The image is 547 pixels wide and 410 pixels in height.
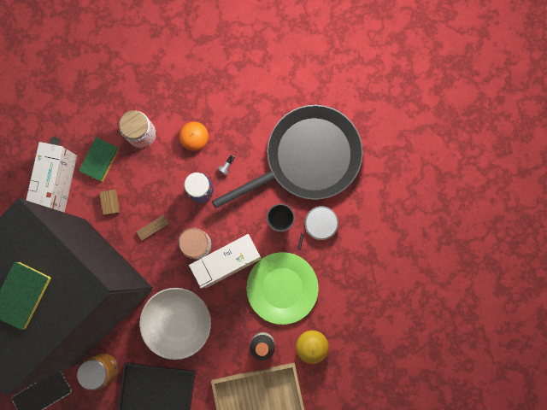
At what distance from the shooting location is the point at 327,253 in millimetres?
2221

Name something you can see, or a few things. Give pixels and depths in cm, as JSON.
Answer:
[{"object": "box", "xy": [225, 261], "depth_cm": 201.0}, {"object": "plate", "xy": [282, 288], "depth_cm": 220.9}]

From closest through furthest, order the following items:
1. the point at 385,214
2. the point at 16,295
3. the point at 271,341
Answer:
1. the point at 16,295
2. the point at 271,341
3. the point at 385,214

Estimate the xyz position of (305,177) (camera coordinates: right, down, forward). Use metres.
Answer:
(0.082, -0.071, 2.233)

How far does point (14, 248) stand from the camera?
1.639 m

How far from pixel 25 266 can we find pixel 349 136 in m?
0.943

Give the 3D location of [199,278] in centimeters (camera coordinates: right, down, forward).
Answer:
(-16.9, 16.9, 200.6)

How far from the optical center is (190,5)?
2.275 meters

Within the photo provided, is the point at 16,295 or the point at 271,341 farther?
the point at 271,341

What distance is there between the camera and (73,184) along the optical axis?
7.334 ft

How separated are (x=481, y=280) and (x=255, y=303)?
22.66 inches

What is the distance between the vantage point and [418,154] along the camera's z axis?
224.2 cm

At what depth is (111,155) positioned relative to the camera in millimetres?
2214

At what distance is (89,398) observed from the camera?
219.0cm

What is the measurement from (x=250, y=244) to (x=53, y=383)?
63.4 centimetres

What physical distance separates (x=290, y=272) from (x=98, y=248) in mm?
502

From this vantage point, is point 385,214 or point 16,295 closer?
point 16,295

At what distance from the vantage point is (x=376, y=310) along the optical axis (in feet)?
7.247
